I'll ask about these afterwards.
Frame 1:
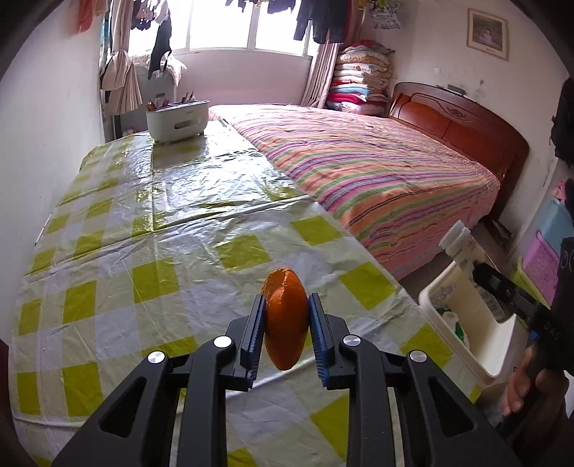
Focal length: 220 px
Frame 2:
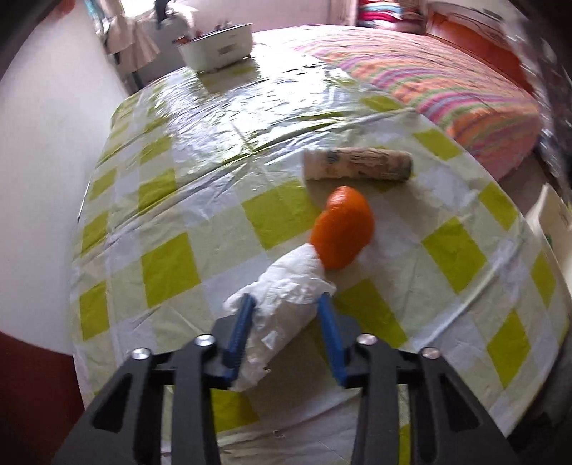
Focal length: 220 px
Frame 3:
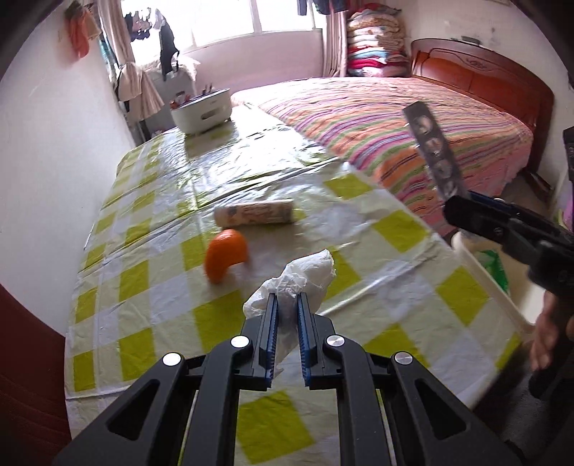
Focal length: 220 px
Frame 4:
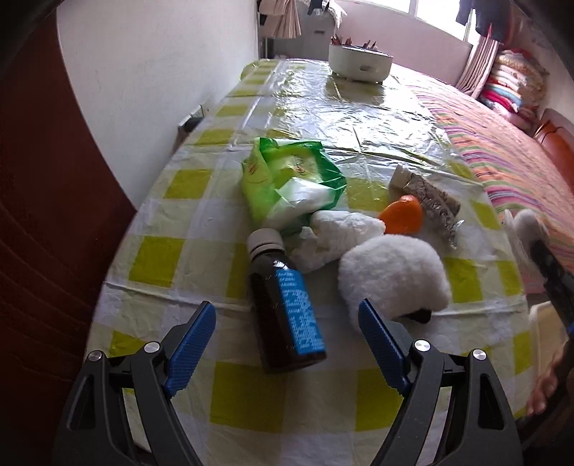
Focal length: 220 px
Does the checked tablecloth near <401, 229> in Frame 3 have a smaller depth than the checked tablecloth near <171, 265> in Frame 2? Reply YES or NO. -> NO
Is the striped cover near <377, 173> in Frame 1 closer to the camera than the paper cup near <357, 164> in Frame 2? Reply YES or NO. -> NO
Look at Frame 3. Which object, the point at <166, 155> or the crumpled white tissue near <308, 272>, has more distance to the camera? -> The point at <166, 155>
